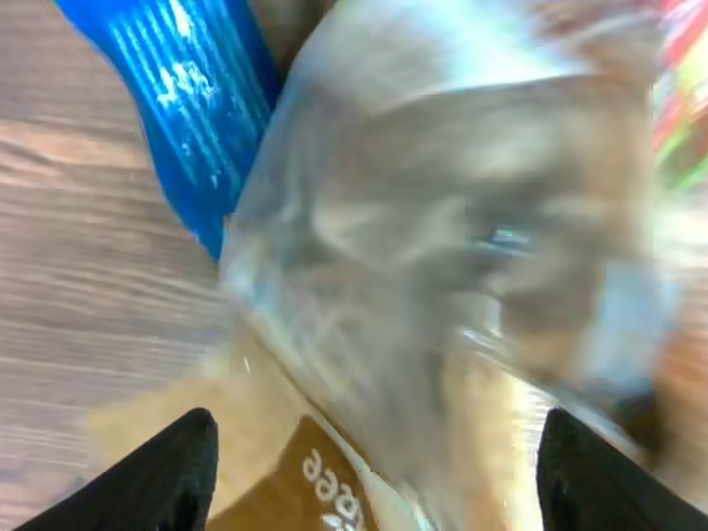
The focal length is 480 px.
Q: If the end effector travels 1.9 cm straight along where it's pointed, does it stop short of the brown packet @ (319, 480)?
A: Yes.
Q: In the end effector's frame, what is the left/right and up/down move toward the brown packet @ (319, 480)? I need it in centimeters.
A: 2 cm to the left, 5 cm down.
